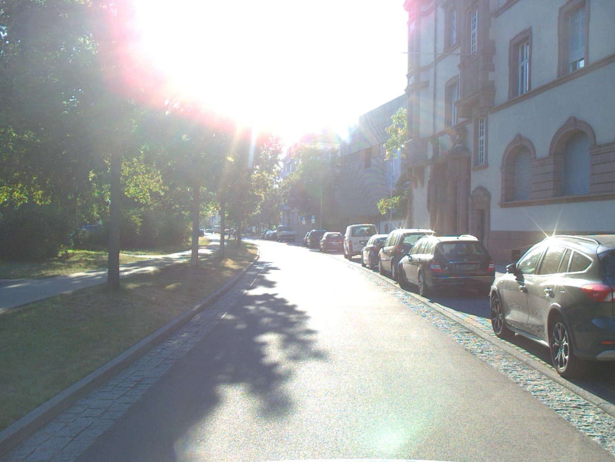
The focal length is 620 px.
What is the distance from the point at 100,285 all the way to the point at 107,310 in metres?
3.64

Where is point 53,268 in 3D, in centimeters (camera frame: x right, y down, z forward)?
(-761, 108, 1911)

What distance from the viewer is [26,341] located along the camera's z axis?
308 inches

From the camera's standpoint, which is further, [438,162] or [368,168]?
[368,168]

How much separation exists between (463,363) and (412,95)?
3264 cm

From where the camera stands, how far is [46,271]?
18.3 meters

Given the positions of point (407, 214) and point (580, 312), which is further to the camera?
point (407, 214)

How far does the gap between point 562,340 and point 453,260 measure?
25.9 feet

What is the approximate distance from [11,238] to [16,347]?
13.6 meters

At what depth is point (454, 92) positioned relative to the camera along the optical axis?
3370 centimetres

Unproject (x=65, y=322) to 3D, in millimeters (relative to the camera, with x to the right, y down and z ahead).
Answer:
(-3464, 1253, 9143)

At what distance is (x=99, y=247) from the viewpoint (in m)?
31.6

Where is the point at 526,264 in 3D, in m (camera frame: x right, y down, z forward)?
(3.16, 0.45, 8.87)

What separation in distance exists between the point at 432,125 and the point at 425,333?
92.7 ft

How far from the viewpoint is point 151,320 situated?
9888mm

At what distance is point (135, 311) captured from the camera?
1055 cm

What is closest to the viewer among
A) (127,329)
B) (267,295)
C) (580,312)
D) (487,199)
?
(580,312)

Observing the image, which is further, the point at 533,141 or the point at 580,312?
the point at 533,141

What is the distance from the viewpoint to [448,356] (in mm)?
7757

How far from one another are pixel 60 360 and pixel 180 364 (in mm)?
1271

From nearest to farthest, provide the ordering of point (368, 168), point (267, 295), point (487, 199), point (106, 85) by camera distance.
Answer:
point (106, 85) < point (267, 295) < point (487, 199) < point (368, 168)

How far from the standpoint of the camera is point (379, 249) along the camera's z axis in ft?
84.9

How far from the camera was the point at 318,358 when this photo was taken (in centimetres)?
739
